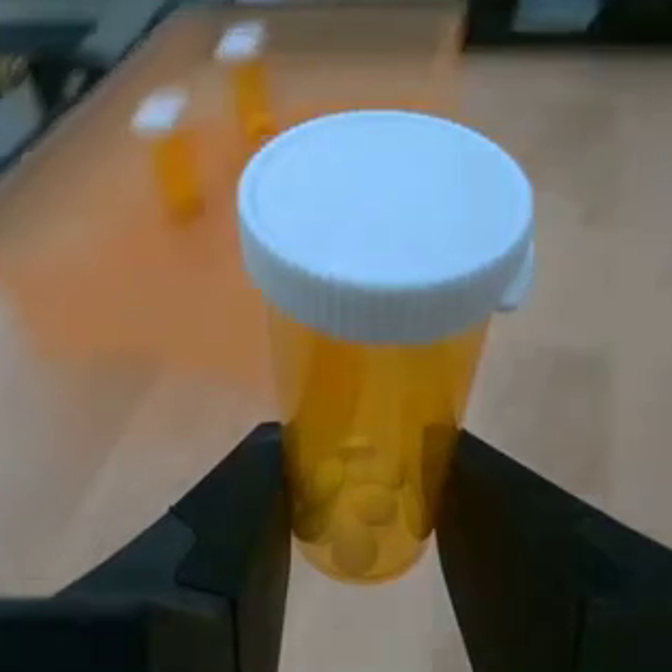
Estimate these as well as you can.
the white cap at (384, 193) width, estimated ... 1in
depth to the white cap at (384, 193) ... 2in
